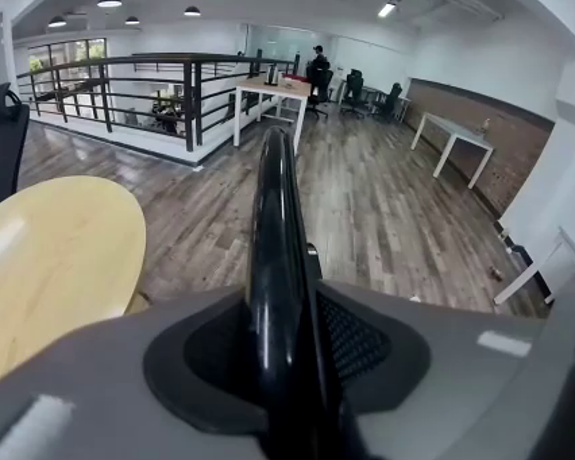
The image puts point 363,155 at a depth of 8.7 ft.
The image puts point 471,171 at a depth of 8.3 ft.
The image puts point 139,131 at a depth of 6.2 ft.
